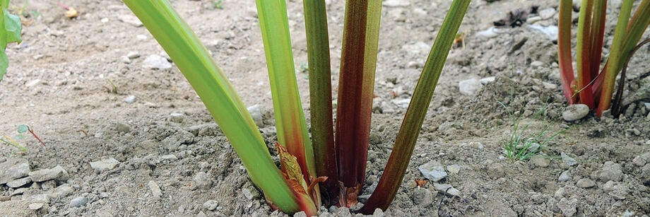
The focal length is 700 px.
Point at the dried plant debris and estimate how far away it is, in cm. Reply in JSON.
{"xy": [516, 17], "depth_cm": 130.2}
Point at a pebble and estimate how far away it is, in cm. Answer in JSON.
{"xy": [49, 174], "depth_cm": 82.1}
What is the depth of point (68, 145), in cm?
88.4
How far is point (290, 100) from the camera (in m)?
0.743
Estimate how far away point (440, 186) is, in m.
0.813
